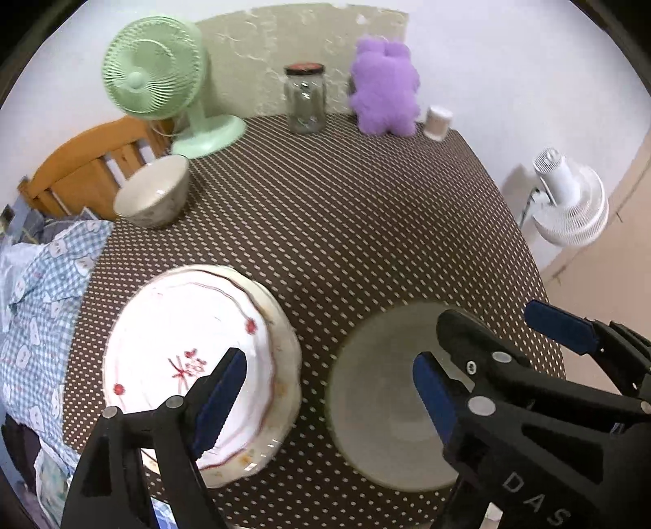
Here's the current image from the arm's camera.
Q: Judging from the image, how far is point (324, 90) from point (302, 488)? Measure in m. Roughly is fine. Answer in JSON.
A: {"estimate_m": 0.55}
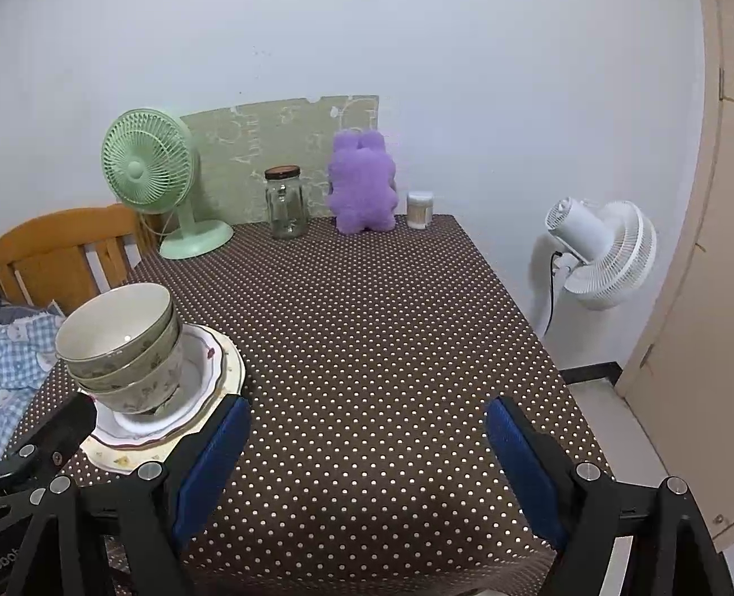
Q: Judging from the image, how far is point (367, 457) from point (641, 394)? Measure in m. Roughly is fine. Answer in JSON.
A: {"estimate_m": 1.32}
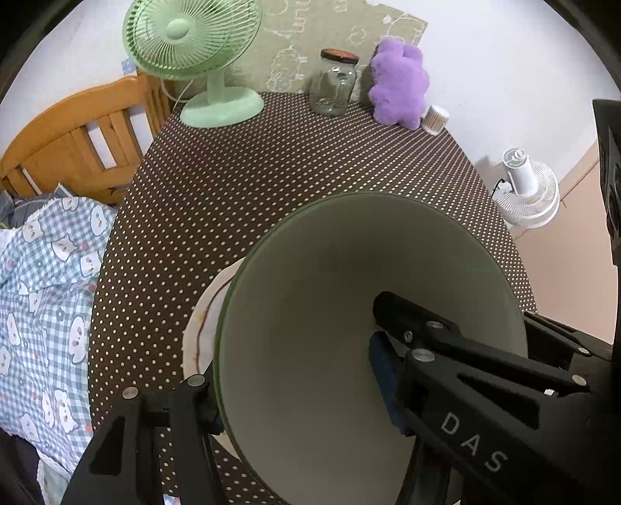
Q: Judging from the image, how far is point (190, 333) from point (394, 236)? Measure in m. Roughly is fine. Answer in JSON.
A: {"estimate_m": 0.17}
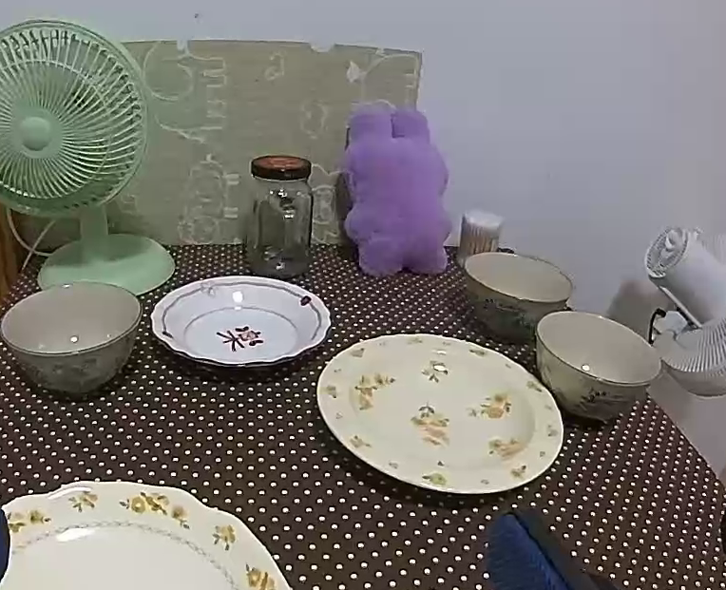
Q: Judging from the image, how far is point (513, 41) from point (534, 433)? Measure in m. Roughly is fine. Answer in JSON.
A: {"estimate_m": 0.57}
